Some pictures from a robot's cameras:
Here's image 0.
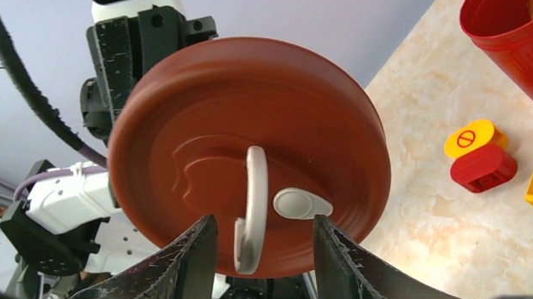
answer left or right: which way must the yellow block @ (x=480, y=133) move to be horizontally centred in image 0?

left

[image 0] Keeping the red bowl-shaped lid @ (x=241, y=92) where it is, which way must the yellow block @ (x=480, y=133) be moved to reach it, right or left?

left

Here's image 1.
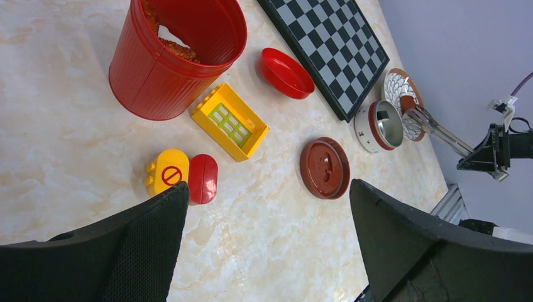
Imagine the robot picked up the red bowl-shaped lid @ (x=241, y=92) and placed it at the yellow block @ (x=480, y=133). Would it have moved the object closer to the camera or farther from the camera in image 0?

farther

